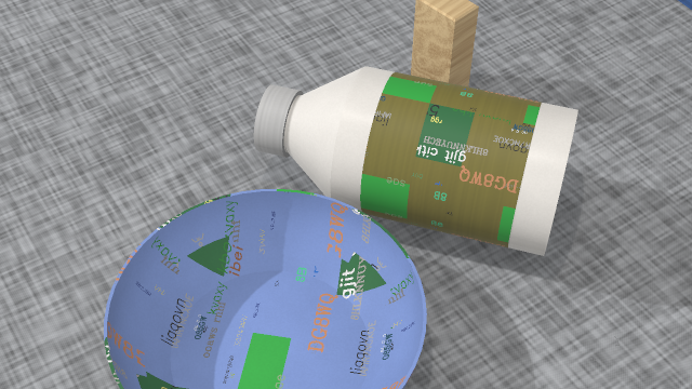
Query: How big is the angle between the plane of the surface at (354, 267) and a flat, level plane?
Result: 47°
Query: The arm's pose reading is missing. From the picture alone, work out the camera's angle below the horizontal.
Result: 49°
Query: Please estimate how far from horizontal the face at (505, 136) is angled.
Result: 19°
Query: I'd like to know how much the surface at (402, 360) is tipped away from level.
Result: 56°
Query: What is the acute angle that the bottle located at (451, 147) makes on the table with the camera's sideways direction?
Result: 17°
